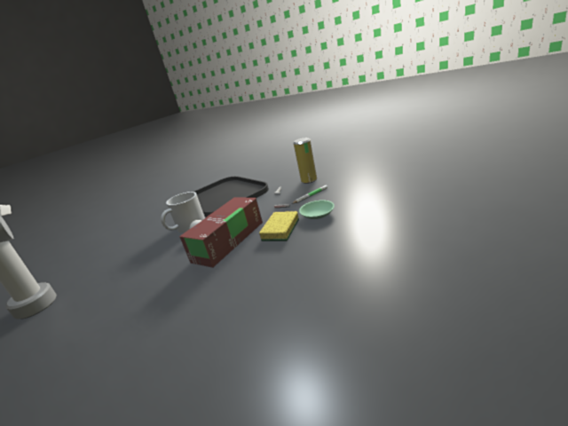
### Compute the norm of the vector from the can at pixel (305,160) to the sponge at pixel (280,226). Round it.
About 31 cm apart.

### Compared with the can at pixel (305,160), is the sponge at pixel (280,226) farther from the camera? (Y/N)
N.

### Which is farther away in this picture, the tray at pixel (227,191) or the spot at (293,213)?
The tray at pixel (227,191) is more distant.

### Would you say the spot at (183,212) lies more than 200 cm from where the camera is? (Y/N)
N.

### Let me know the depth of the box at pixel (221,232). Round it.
It's about 69 cm away.

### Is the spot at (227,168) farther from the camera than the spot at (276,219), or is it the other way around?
I think the spot at (227,168).

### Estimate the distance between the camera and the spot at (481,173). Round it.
80 cm from the camera.

